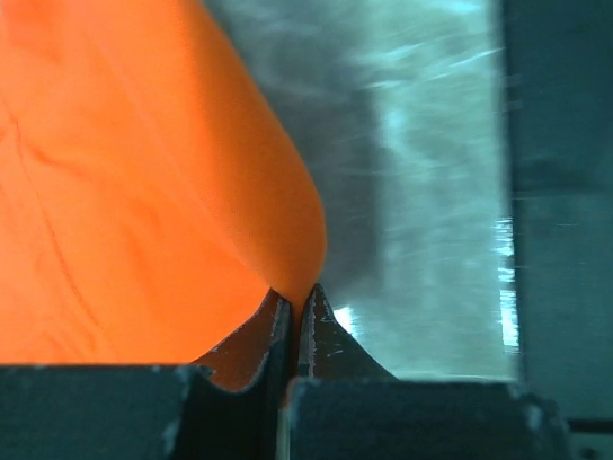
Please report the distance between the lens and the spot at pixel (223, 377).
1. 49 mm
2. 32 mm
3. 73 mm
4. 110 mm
3
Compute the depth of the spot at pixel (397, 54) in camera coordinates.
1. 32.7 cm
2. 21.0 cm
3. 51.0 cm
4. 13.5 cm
2
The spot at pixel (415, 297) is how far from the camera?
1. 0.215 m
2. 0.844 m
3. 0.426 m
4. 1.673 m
1
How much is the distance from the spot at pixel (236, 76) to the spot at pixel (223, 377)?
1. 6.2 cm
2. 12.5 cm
2
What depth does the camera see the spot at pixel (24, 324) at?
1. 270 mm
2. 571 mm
1
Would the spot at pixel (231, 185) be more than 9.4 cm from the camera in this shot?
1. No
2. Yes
2
